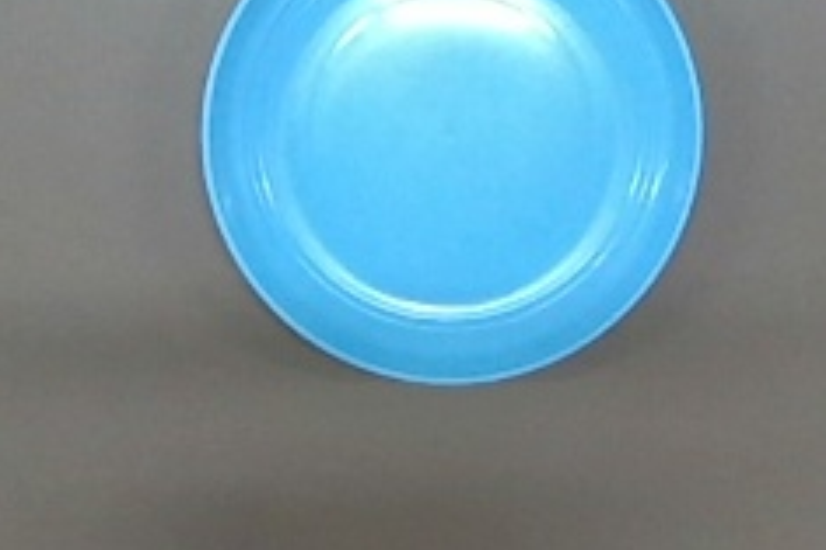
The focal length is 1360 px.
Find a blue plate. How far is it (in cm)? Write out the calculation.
Position in the image: (456, 89)
Edges: (204, 133), (701, 133)
Span in the image = 701 − 204 = 497 px
Physical span ≈ 19.6 cm
Depth = focal length × physical span ÷ span in the image = 1360 × 19.6 ÷ 497 = 53.6 cm
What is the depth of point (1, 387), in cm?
57.5
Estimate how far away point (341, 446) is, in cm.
58.1
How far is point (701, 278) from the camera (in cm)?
57.0
